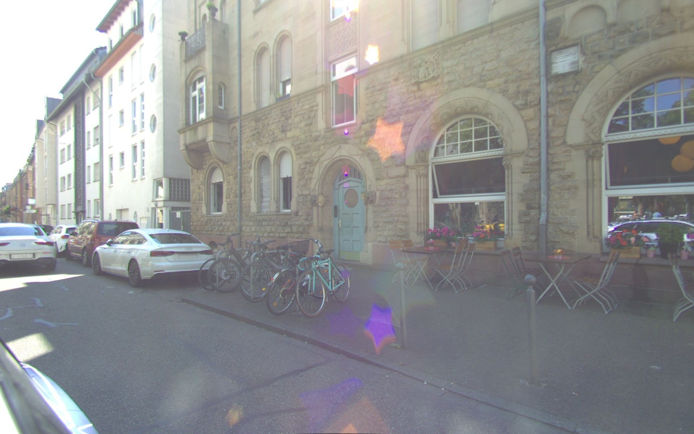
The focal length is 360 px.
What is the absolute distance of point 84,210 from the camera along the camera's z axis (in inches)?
1208

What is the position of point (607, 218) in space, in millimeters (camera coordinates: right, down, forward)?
(4744, 54, 6430)

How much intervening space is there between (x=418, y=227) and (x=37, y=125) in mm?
58847

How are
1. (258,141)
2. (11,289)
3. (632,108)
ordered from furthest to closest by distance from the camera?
(258,141)
(11,289)
(632,108)

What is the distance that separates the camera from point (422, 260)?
8536mm

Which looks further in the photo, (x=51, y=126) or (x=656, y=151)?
(x=51, y=126)

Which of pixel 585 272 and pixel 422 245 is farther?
pixel 422 245

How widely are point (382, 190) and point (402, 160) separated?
958 mm

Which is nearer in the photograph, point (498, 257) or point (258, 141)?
point (498, 257)

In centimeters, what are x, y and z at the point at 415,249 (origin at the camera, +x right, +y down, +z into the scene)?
(178, 79, 865)

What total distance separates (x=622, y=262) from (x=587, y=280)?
3.00ft

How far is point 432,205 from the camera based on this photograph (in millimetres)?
8778

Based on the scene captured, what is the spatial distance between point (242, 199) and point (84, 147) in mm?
25231

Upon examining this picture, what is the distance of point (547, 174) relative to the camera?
265 inches

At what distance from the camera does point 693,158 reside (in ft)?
25.3

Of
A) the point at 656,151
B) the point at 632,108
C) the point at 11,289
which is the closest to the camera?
the point at 632,108

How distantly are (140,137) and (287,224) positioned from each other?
14720 mm

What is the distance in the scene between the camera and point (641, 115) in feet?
20.3

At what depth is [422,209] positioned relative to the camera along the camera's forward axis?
862 cm

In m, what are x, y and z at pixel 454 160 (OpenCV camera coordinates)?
(2.63, -1.26, 8.39)

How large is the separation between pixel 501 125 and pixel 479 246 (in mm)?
2548

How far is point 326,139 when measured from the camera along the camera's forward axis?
10.8 m

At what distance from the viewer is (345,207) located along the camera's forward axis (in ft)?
36.0
